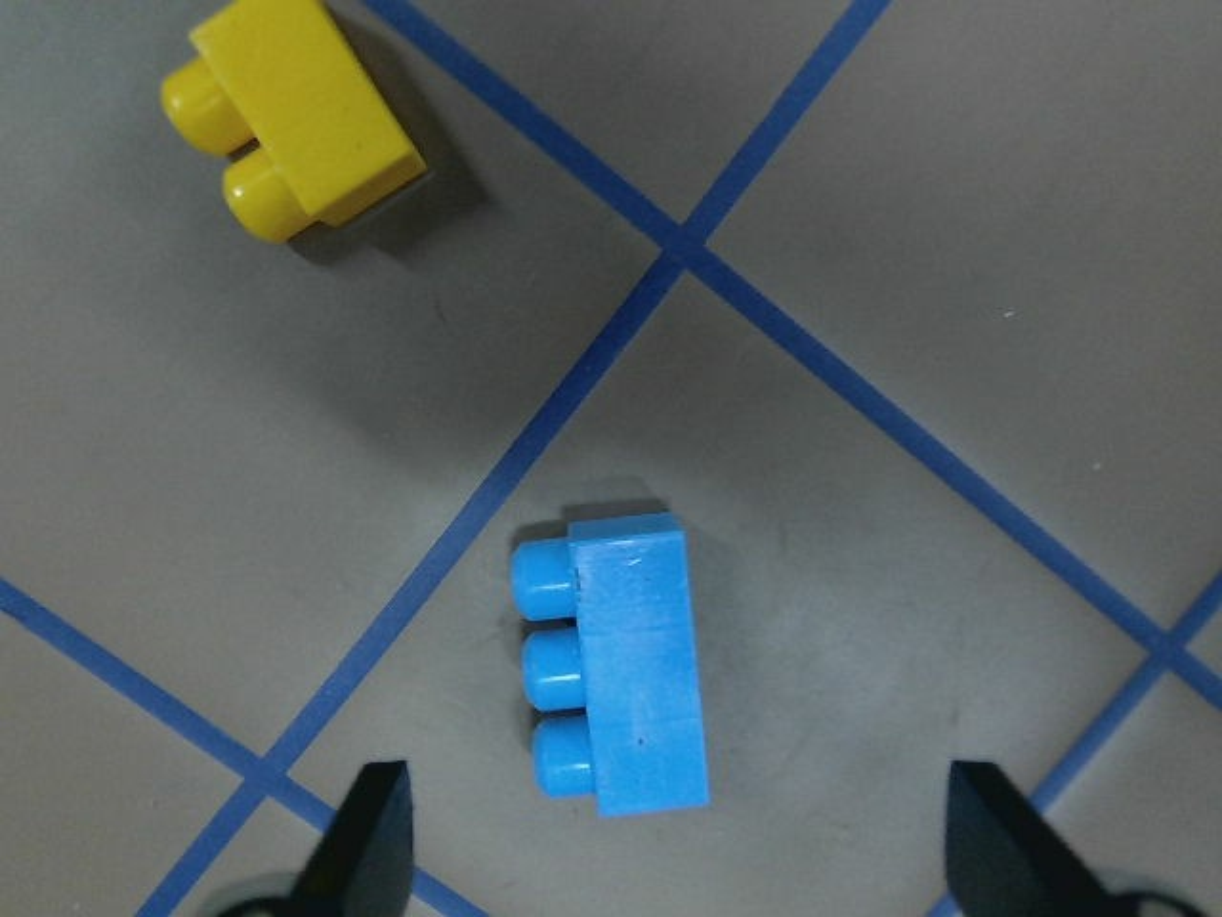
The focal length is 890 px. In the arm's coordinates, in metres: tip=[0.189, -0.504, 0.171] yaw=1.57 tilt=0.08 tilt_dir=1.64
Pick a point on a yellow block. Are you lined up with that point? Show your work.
Yellow block: pixel (277, 81)
Going straight down, the gripper lands at: (628, 601)
Offset right in the picture ≈ -0.098 m
Offset up in the picture ≈ 0.158 m
Picture right, in the arm's axes = (cos(yaw), sin(yaw)) = (cos(1.57), sin(1.57)) = (0.001, 1.000)
Picture up, in the arm's axes = (-sin(yaw), cos(yaw)) = (-1.000, 0.001)
Move = offset right × picture right + offset up × picture up = -0.098 × (0.001, 1.000) + 0.158 × (-1.000, 0.001) = (-0.158, -0.098) m
Goal = tip + move = (0.189, -0.504) + (-0.158, -0.098) = (0.031, -0.602) m
Length of the move = √((-0.158)² + (-0.098)²) = 0.186 m
Lined up (within 0.02 m)? 0.186 ≥ 0.02, so no
